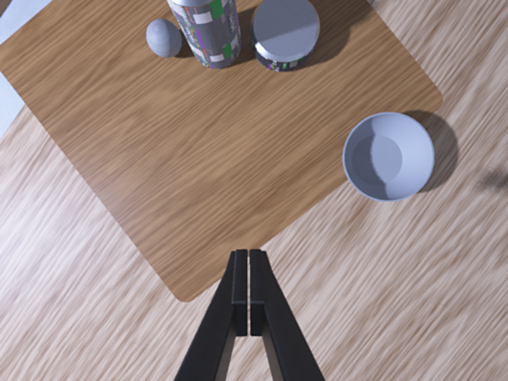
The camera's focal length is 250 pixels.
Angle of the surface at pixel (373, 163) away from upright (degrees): 90
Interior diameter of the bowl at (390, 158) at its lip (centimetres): 10.4
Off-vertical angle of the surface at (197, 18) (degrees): 0
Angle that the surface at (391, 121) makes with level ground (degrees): 60
